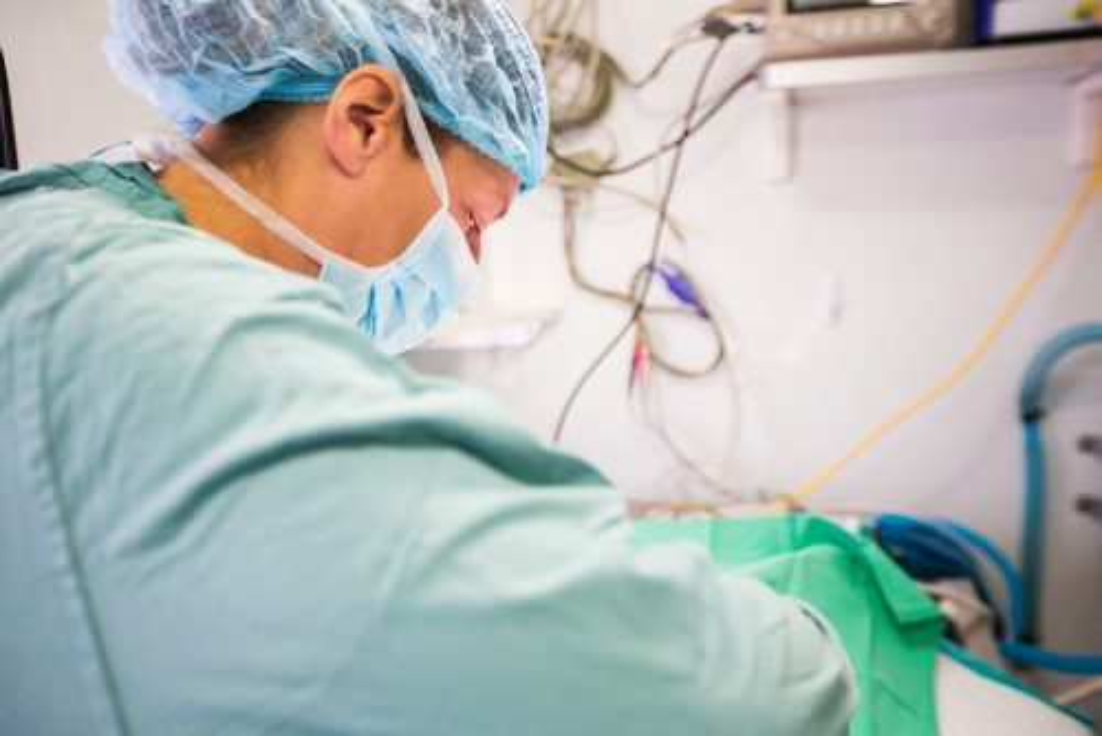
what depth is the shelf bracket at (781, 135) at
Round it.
1.00m or so.

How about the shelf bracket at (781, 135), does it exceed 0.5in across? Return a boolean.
true

